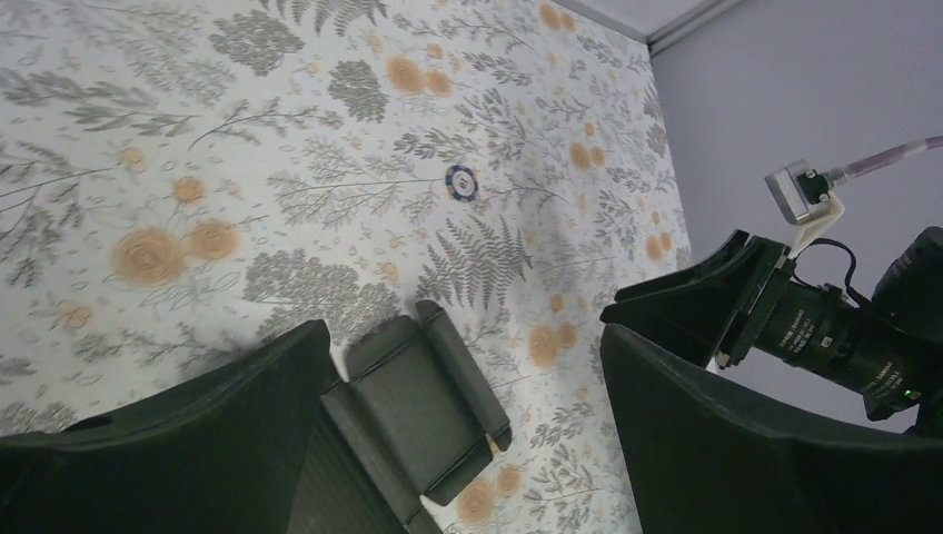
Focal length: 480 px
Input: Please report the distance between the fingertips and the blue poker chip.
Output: approximately 14.2 inches
